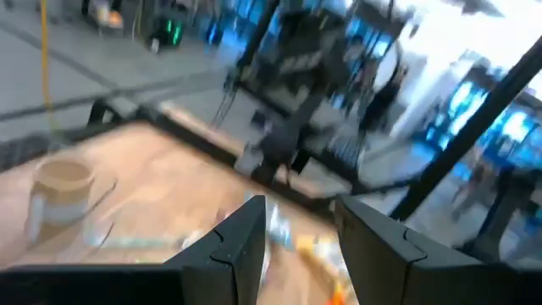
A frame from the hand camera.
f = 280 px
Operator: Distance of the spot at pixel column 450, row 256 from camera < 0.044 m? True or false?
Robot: False
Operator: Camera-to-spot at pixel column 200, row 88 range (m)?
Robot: Approximately 3.6 m
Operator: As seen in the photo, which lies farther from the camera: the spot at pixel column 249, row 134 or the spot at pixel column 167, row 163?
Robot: The spot at pixel column 249, row 134
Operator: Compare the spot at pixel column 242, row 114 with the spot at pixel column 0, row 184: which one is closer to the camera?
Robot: The spot at pixel column 0, row 184
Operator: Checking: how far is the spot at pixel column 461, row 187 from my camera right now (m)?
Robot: Approximately 4.5 m
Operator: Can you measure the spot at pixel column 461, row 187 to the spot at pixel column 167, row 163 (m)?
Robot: Approximately 5.2 m
